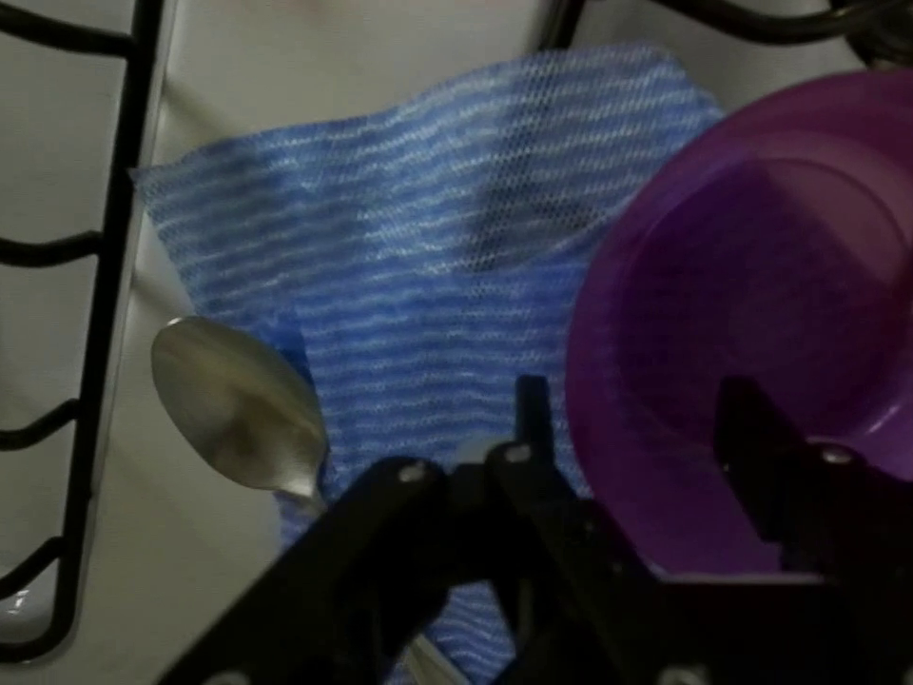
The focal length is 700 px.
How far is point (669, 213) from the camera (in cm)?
16.5
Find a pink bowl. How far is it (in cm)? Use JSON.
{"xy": [844, 238], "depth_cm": 17.0}
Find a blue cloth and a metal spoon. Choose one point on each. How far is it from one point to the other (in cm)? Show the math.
Blue cloth: pixel (425, 219), depth ≈ 19.7 cm
Metal spoon: pixel (238, 404), depth ≈ 21.2 cm
Difference in the image plane ≈ 7.9 cm
Depth difference = 21.2 − 19.7 = 1.5 cm
Total distance = √(difference in the image plane² + depth difference²) = √(7.9² + 1.5²) = 8.0 cm
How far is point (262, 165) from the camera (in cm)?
20.1
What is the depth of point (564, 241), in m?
0.18
